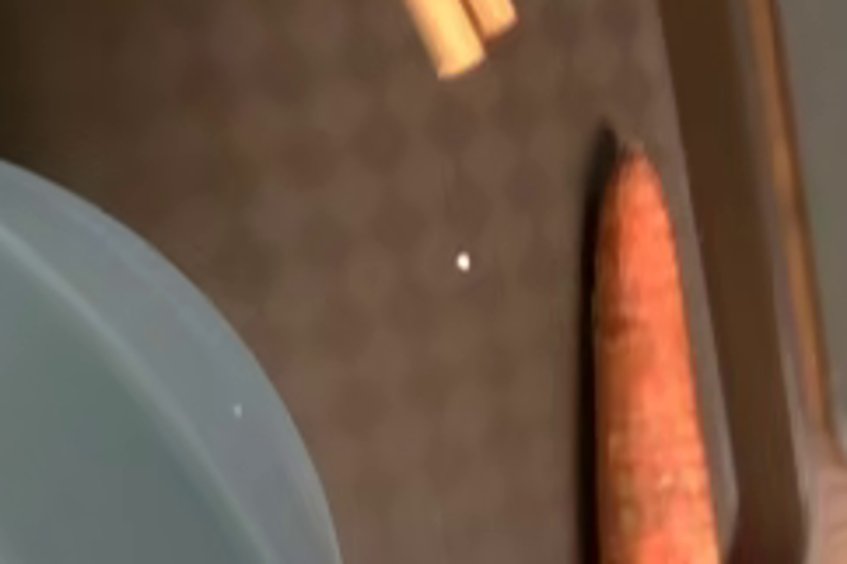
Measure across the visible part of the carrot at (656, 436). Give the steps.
Real size ≈ 2.1 cm
Endpoints: (599, 442), (696, 433)
Apparent size = √((696 − 599)² + (442 − 433)²) = 97 px
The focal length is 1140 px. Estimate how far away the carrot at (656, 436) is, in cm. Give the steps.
Depth = focal length × real size ÷ apparent size = 1140 × 2.1 ÷ 97 = 24.7 cm
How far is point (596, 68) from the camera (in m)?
0.265
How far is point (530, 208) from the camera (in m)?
0.258
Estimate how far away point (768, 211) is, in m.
0.273
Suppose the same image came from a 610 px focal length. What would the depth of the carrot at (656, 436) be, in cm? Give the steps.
Depth = focal length × real size ÷ apparent size = 610 × 2.1 ÷ 97 = 13.2 cm
